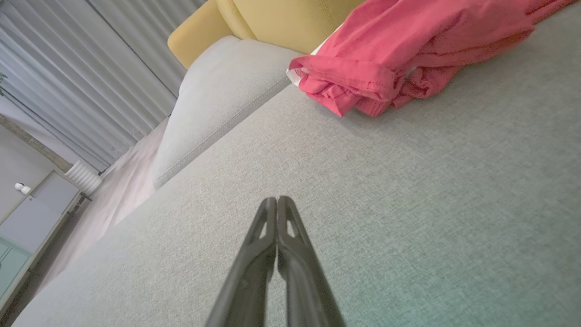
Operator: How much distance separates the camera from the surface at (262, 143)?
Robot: Approximately 32.2 centimeters.
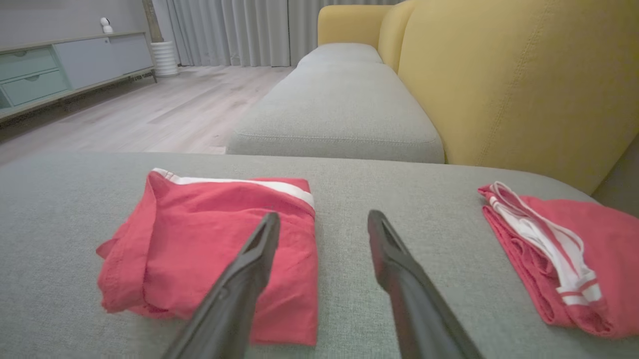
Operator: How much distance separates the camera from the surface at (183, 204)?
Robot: Approximately 22.0 centimeters.
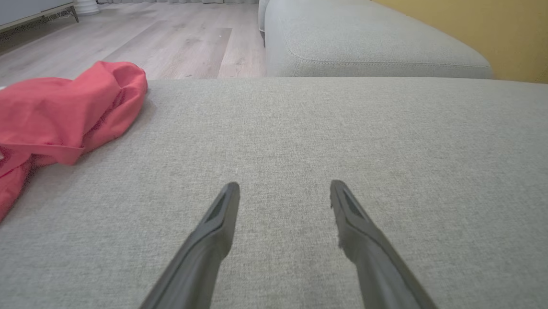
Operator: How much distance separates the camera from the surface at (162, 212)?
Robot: Approximately 15.3 centimeters.
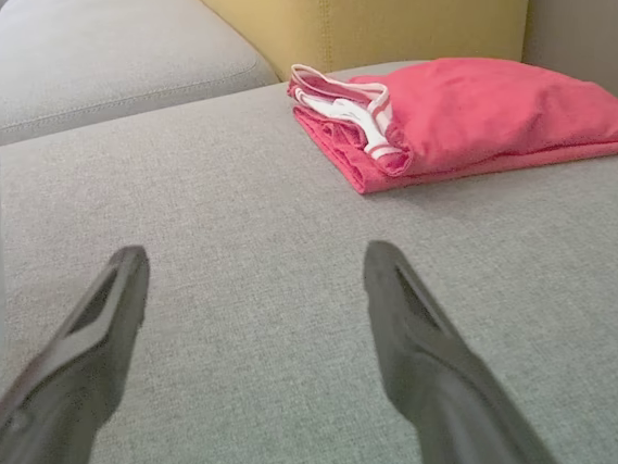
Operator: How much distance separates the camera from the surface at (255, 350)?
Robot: Approximately 23.2 centimeters.
